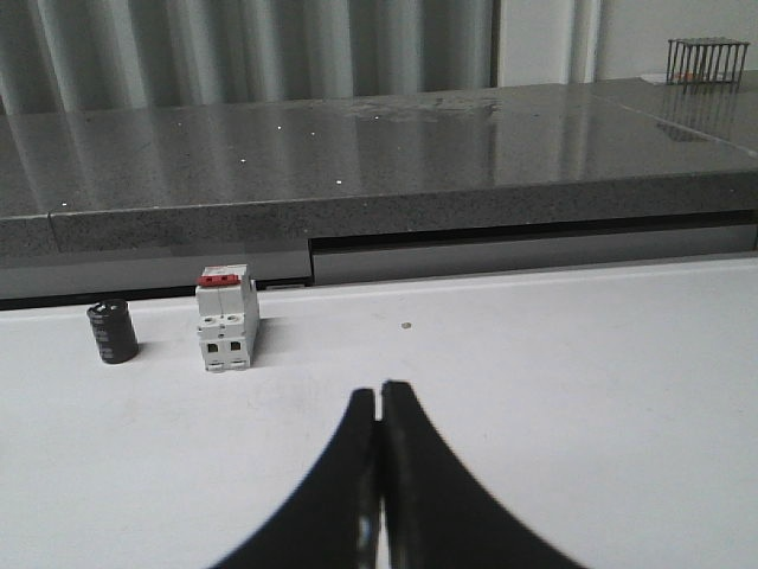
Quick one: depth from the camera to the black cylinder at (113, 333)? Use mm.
474 mm
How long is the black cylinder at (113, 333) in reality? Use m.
0.054 m
